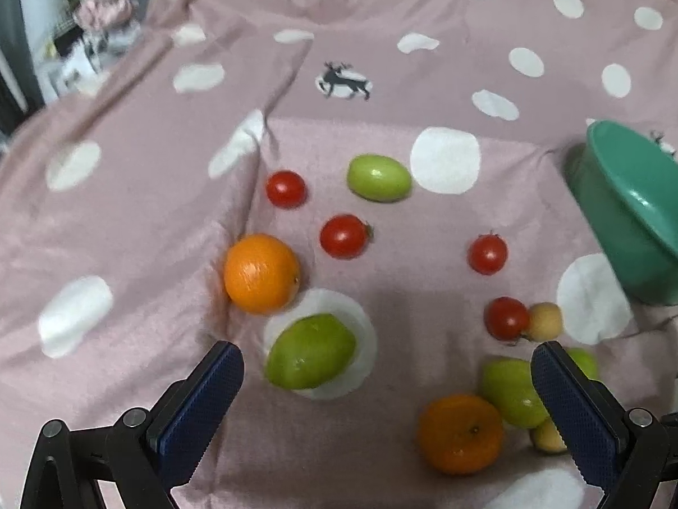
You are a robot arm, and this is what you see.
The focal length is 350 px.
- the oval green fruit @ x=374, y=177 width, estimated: 50mm.
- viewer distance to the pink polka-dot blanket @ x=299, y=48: 438mm.
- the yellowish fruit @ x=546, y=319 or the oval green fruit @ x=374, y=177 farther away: The oval green fruit.
